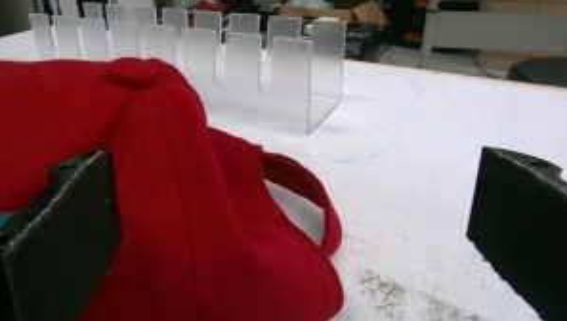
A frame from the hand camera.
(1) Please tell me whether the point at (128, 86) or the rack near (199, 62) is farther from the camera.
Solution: The rack near (199, 62) is further.
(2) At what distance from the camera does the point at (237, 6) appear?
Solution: The depth is 3197 millimeters.
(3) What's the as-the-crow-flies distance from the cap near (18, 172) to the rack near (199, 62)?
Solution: I get 231 millimeters.
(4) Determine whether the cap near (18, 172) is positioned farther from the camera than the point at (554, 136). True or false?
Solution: false
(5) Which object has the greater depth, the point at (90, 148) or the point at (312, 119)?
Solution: The point at (312, 119) sits farther back.
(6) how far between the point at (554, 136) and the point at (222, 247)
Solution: ~276 millimeters
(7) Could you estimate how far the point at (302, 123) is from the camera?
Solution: That's 291 millimeters.
